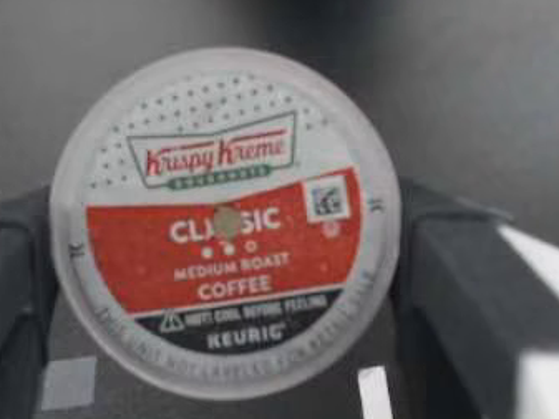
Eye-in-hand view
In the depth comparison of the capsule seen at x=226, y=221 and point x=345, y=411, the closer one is the capsule seen at x=226, y=221.
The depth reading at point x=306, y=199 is 113 millimetres.
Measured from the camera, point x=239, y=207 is 113 millimetres away.
